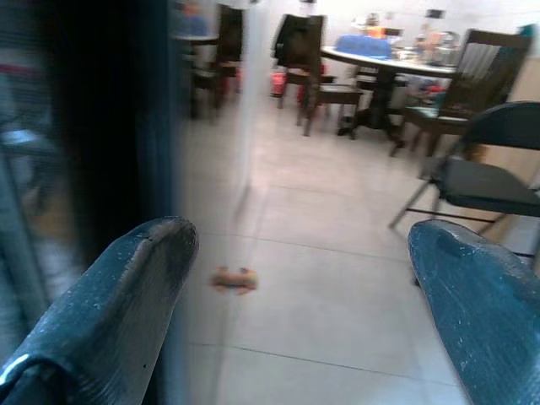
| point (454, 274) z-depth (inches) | 3 |
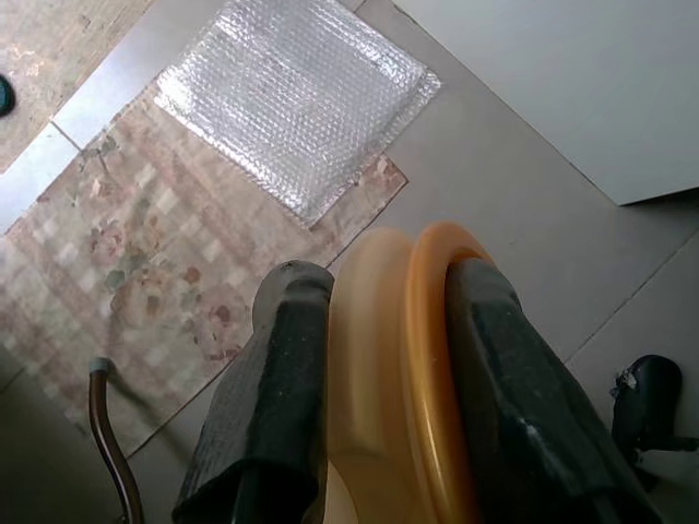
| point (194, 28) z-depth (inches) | 27 |
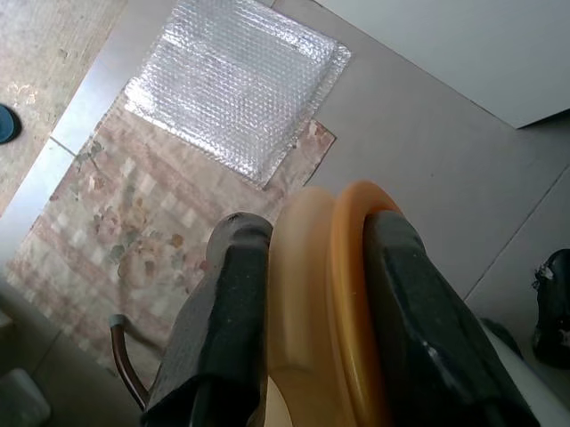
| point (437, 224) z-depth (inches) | 25 |
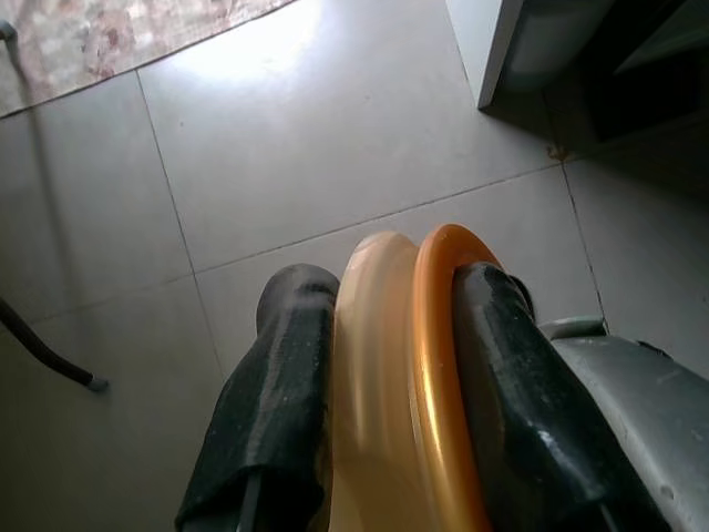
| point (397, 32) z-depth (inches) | 26 |
